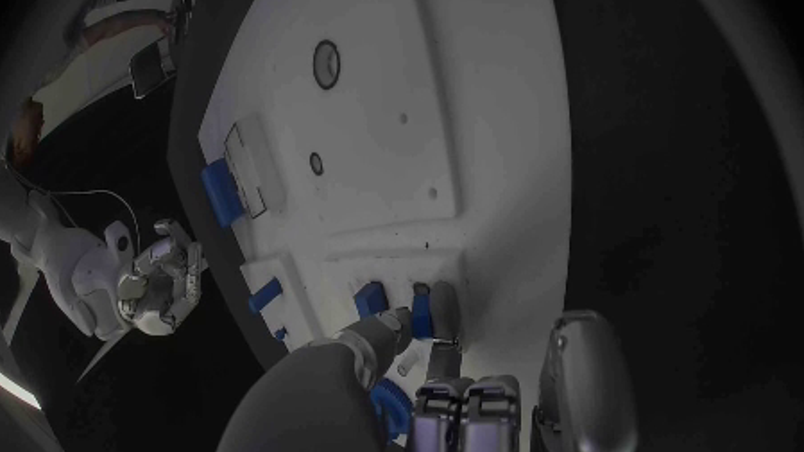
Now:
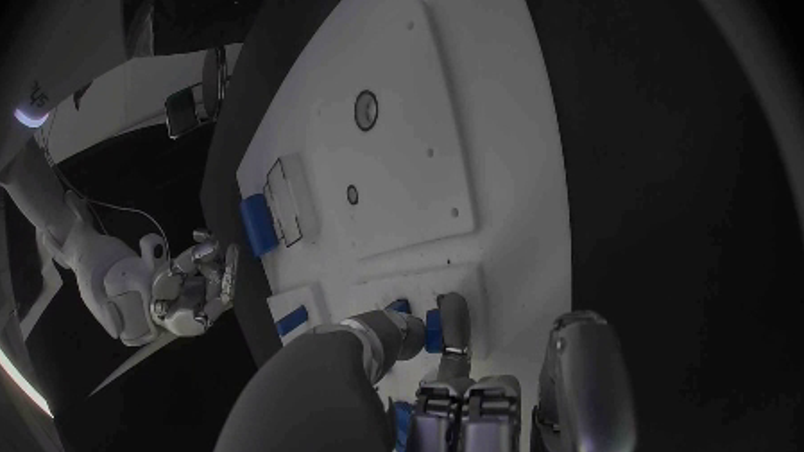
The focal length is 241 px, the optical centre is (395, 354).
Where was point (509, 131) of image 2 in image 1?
[504, 98]
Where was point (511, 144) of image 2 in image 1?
[506, 114]
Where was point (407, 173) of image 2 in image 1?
[376, 142]
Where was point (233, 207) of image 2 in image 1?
[198, 172]
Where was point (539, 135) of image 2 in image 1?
[543, 108]
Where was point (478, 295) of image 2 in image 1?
[460, 283]
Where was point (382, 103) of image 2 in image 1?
[344, 56]
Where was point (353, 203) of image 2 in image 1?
[318, 173]
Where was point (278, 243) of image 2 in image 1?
[244, 213]
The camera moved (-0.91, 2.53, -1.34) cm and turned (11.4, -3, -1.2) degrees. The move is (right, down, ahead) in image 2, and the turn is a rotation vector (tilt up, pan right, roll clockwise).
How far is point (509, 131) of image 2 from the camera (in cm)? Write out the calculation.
Same point in image 1: (504, 98)
Lens distortion: too large to triangulate
Depth ~ 9.3 cm
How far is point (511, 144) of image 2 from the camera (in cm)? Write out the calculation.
Same point in image 1: (506, 114)
Lens distortion: too large to triangulate
Depth ~ 9.6 cm
